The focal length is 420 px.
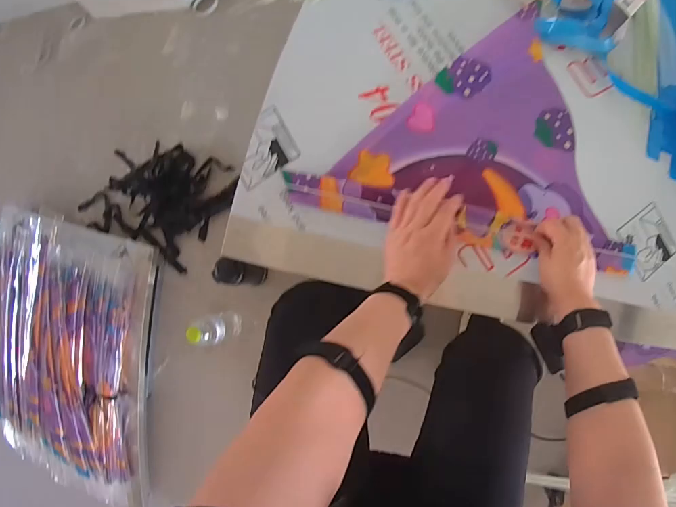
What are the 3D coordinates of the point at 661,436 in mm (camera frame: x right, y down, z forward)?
(840, 515, 788)

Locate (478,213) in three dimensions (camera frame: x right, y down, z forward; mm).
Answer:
(186, -53, 529)

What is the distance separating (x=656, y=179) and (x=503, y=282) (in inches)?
11.94

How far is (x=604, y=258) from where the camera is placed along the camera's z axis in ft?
1.66

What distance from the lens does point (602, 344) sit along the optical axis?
381 mm

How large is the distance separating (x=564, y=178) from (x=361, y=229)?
0.982 feet

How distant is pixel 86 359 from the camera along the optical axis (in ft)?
2.96

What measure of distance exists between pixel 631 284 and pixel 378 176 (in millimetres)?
402

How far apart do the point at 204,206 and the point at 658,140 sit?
1.01 metres

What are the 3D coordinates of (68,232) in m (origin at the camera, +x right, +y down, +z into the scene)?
(-0.731, -0.053, 0.937)

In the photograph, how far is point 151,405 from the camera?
1.00m

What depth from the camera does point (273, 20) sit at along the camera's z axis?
1.10 metres

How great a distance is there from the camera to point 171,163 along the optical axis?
100.6 centimetres

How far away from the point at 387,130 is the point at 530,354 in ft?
1.18

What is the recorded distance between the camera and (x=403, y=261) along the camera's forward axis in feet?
1.62

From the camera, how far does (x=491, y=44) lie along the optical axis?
532 mm

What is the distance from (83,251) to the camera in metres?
0.93

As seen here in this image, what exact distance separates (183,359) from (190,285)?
19.0cm
